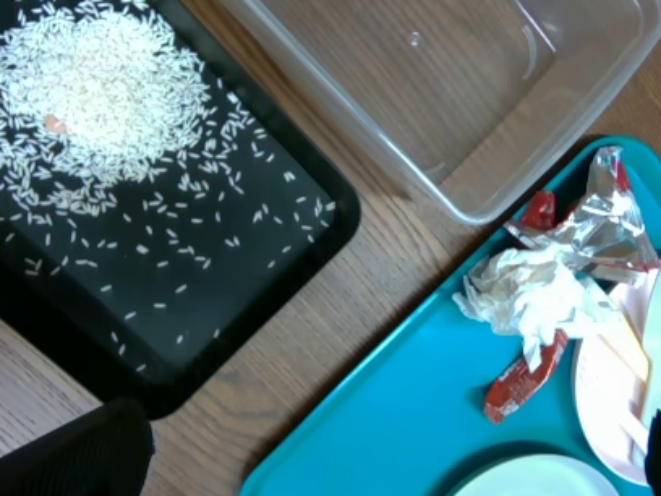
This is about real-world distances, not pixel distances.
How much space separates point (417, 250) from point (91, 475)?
0.306m

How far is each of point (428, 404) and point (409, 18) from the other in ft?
0.899

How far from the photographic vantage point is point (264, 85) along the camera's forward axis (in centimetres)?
35.0

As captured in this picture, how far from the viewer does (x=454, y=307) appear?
1.231 feet

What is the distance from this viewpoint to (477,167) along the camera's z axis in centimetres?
36.3

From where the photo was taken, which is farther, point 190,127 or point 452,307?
point 452,307

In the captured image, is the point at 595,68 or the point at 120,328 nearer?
the point at 595,68

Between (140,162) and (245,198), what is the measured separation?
0.216ft

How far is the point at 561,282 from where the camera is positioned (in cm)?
32.1

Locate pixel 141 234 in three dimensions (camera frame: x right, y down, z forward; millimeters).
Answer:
(-115, -9, 343)

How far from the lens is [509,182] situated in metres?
0.284

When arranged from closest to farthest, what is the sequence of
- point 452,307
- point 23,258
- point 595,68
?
point 595,68, point 23,258, point 452,307

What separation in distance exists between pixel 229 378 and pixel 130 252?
0.336ft

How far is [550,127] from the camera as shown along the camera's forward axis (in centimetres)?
30.6

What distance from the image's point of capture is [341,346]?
370mm

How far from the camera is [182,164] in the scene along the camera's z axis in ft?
1.126

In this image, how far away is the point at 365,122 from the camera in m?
0.260

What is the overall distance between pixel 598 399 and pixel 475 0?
0.317m

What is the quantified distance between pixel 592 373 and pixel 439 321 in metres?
0.133

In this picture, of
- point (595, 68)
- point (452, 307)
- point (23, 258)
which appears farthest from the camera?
point (452, 307)

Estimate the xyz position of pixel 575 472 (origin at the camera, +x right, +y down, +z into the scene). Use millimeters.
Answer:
(193, 177, 394)

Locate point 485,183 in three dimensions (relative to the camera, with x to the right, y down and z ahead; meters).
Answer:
(0.096, -0.040, 0.316)

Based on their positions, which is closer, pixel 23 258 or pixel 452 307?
pixel 23 258
